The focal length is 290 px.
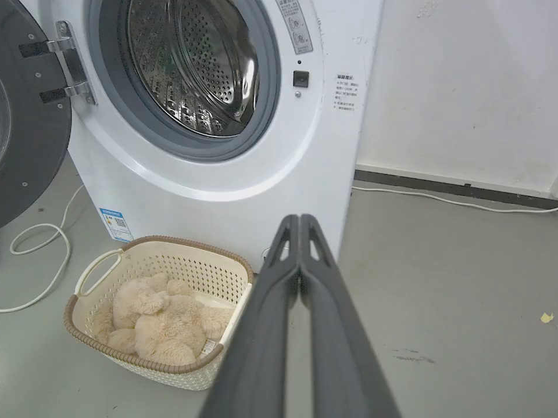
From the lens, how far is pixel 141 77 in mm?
579

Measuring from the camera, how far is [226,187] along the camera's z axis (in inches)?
22.59

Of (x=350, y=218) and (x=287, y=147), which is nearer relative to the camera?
(x=287, y=147)

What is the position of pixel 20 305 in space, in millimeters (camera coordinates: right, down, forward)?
(-612, 228, 683)

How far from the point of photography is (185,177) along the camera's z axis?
1.956 feet

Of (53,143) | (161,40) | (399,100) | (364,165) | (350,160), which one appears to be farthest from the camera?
(364,165)

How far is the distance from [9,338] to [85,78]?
0.575m

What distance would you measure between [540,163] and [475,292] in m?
0.512

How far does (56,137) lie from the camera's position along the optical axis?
20.49 inches

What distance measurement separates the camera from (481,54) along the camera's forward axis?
2.376 feet

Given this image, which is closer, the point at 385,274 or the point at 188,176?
the point at 188,176

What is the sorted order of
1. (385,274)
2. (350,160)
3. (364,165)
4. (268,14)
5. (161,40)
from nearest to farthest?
(268,14) → (350,160) → (161,40) → (385,274) → (364,165)

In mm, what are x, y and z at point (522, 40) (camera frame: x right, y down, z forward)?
(631, -437, 677)

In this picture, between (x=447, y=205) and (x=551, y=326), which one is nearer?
(x=551, y=326)

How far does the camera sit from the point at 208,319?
56.1 centimetres

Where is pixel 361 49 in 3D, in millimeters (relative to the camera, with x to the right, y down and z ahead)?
(103, -200, 347)

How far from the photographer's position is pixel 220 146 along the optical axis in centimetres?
52.8

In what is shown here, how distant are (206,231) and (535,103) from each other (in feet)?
3.156

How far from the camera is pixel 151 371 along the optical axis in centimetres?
44.7

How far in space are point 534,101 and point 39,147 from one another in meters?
1.183

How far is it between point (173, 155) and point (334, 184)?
32.5 cm

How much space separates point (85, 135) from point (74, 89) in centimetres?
10.0

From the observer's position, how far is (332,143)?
434mm
